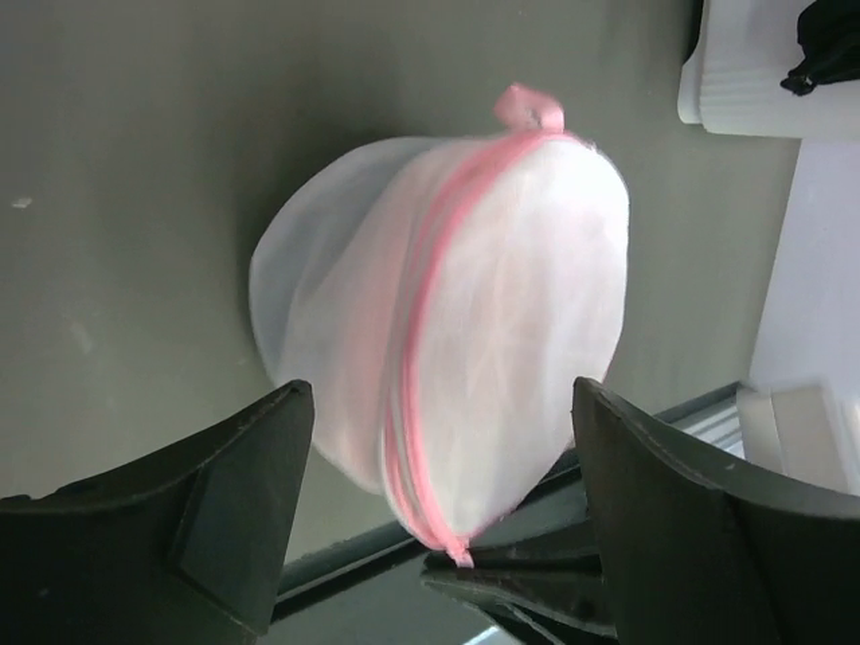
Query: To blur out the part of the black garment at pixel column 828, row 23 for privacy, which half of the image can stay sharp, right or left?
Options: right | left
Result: left
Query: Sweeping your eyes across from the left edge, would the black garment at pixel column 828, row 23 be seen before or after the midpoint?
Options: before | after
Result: after
